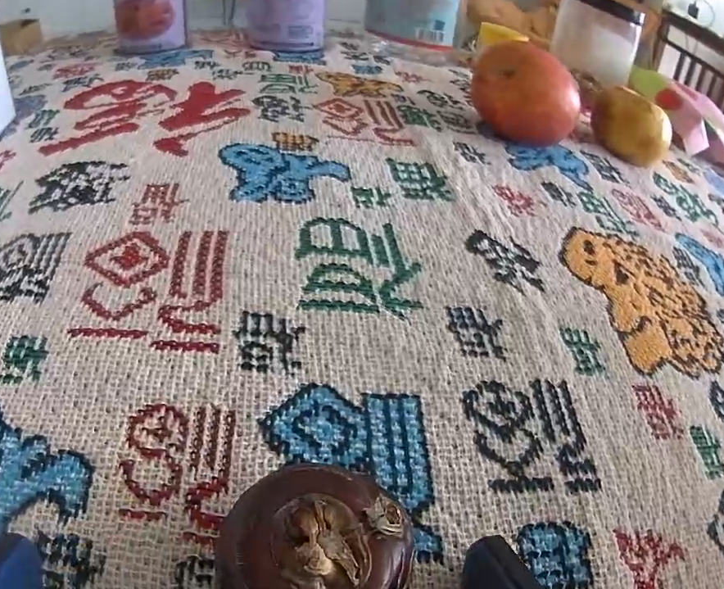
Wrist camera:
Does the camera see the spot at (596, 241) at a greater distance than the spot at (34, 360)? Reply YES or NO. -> YES
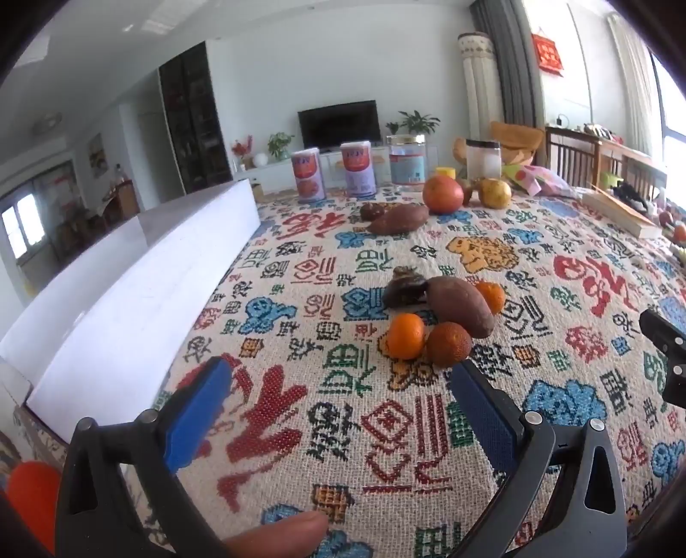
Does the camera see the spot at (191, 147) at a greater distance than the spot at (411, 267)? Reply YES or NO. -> YES
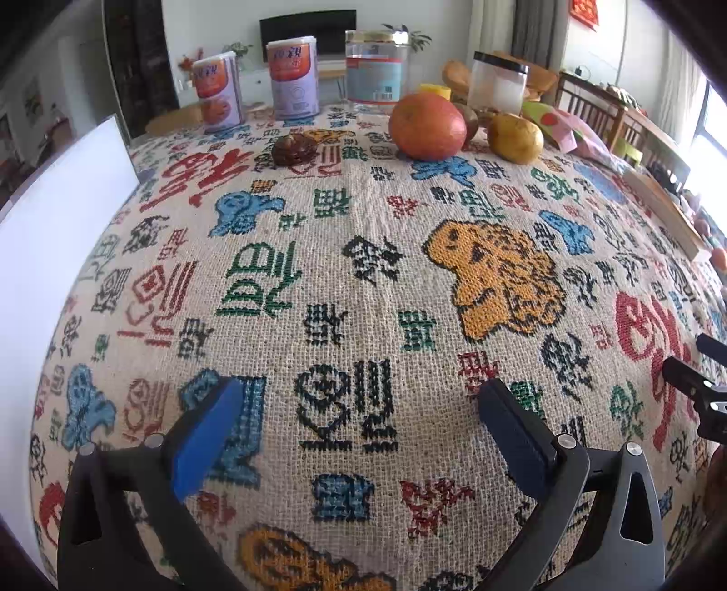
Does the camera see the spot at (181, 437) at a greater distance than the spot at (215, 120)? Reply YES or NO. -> NO
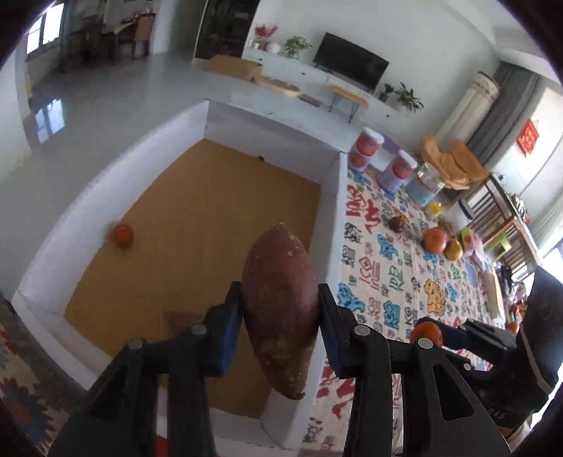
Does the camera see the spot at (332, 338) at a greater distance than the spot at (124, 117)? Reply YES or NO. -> NO
